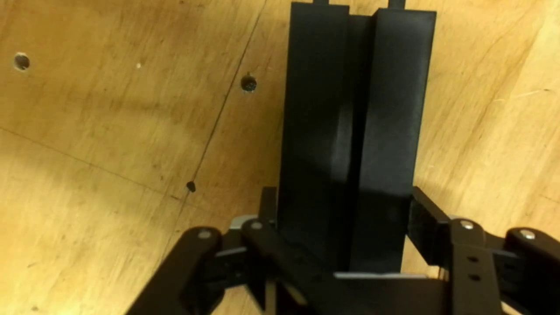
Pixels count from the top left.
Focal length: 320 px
How far is point [480, 234] located from the grooved black bar seen at [317, 113]?

Roughly 3.2 in

Say the depth of the grooved black bar seen at [317, 113].

Roughly 5.9 in

What distance is point [188, 40] from the camera at?

Roughly 7.3 in

what's the real distance point [419, 14] to point [107, 254]

Roughly 8.4 in

Does point [419, 14] appear deeper in the image than point [496, 188]?

No

Let me know the depth of point [359, 248].

Roughly 6.3 in

Depth of point [480, 234] from the viewer?

Roughly 4.6 in

